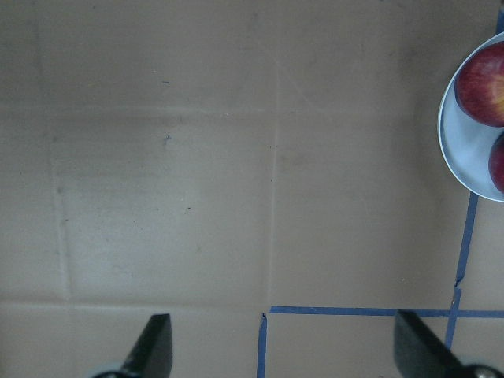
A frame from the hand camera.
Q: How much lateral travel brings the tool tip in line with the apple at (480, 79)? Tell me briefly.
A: Something like 19.5 cm right.
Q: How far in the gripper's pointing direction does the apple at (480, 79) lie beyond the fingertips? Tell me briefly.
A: 18.4 cm forward.
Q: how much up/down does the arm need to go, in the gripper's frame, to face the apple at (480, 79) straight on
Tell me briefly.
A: 14.3 cm up.
